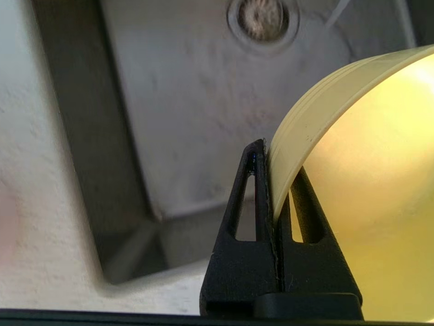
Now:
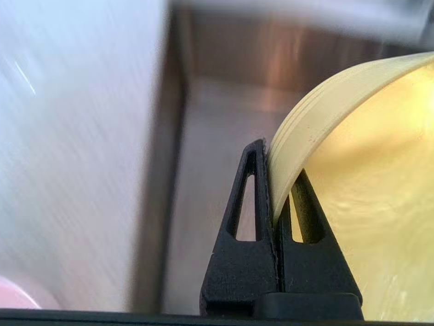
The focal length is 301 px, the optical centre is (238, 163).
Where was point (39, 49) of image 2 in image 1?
out of view
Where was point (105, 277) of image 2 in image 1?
[9, 137]
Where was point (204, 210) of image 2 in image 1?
[147, 95]
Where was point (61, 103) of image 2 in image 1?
out of view
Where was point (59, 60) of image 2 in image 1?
out of view
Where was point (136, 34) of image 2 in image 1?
out of view
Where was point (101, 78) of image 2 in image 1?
out of view
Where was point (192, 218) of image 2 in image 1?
[138, 106]
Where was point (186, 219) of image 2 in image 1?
[132, 110]
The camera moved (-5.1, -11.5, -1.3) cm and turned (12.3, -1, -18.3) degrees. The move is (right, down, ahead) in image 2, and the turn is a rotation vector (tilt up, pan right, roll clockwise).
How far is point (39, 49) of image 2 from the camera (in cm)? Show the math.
Match in image 1: out of view, so can't triangulate
Depth by eye ≈ 26.4 cm
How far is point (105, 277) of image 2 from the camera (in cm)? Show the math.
Match in image 1: (9, 137)
Lens distortion: small
Without the rotation = (9, 137) rotated by (-12.3, 1, 18.3) degrees = (31, 133)
Parallax in y = 133 - 277 = -144 px
Pixels from centre = 133 - 163 = -30 px
Depth = (focal length * move down - pixels from centre * move ahead) / parallax = (301 * (-11.5) - (-30) * (-1.3)) / (-144) = (-3461.5 - 39) / (-144) = -3500.5 / (-144) = 24.3 cm
